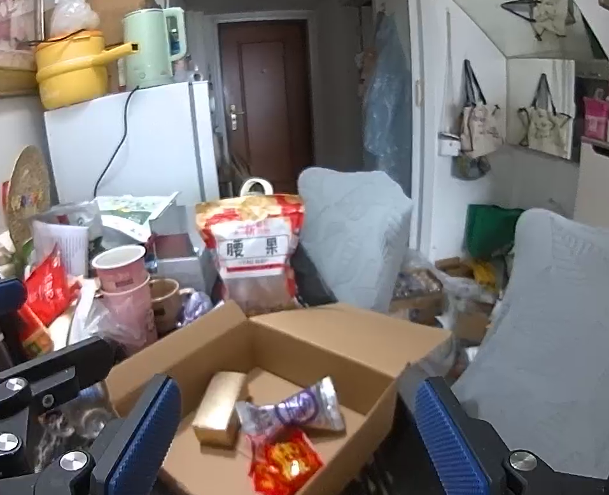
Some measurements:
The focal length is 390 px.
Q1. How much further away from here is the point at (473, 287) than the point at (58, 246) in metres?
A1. 1.32

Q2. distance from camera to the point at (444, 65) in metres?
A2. 1.80

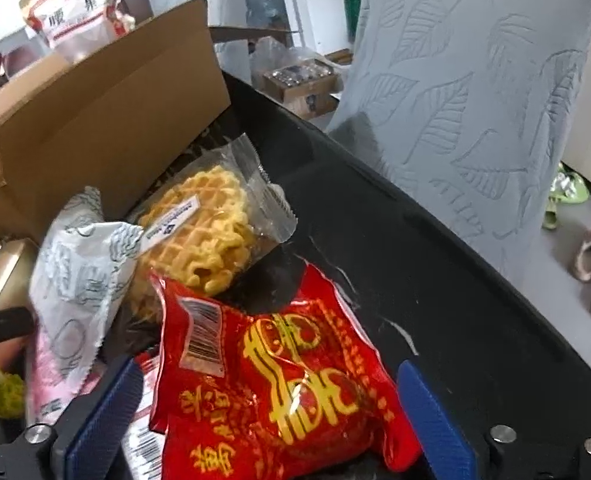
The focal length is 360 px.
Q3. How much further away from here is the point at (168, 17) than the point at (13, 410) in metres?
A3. 0.09

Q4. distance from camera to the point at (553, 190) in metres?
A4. 1.09

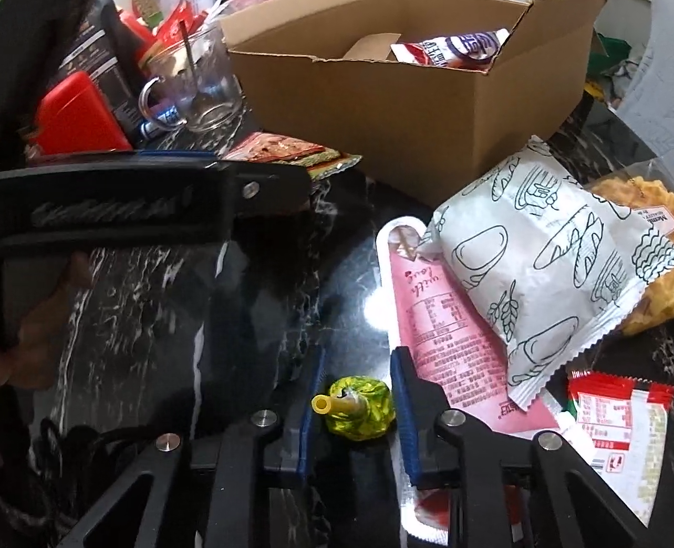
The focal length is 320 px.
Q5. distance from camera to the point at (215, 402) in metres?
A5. 0.14

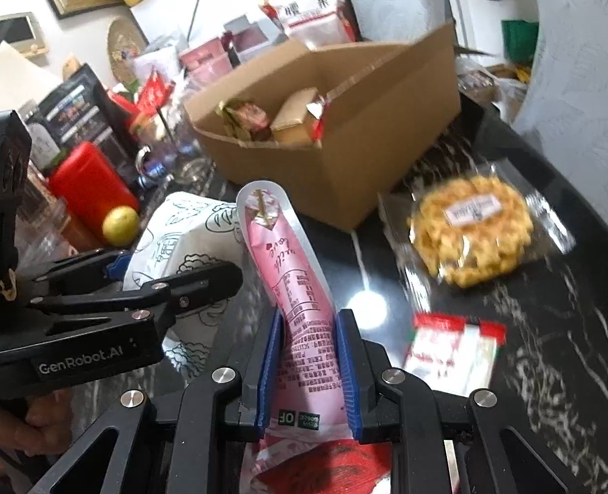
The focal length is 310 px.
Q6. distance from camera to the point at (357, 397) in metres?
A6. 0.07

